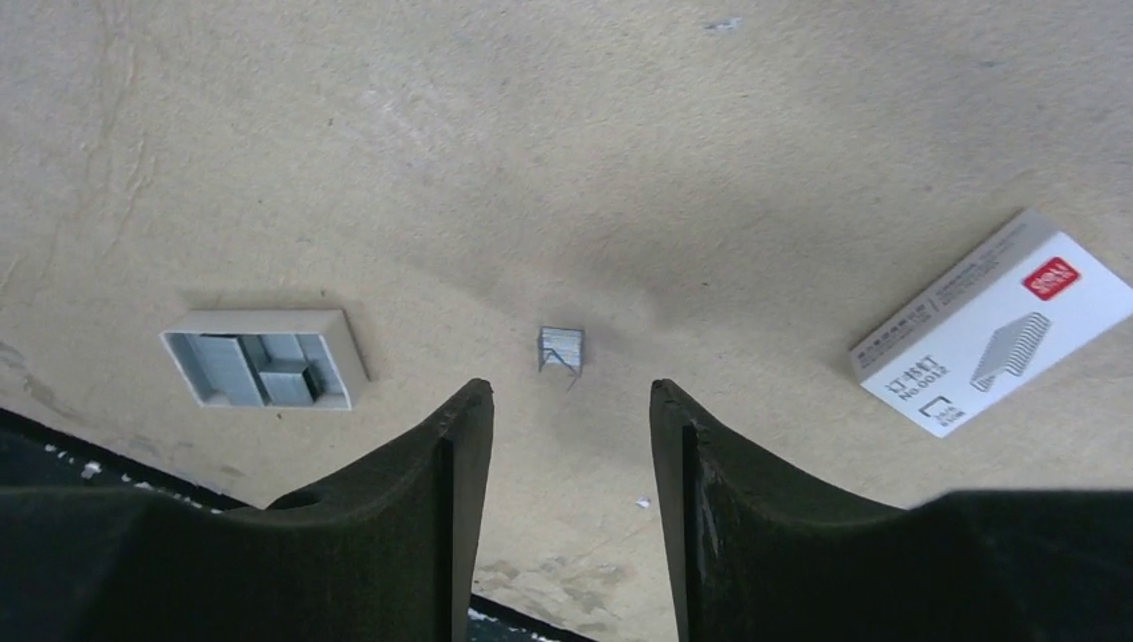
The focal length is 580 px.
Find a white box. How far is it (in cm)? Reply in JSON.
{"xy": [994, 321], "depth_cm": 13.4}
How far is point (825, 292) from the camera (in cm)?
15.3
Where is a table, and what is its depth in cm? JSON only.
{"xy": [668, 122], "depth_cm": 13.4}
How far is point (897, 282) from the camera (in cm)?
14.8
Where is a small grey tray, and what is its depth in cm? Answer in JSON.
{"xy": [263, 369], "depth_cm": 17.9}
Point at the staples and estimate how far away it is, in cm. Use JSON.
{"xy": [561, 348], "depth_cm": 17.3}
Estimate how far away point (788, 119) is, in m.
0.130
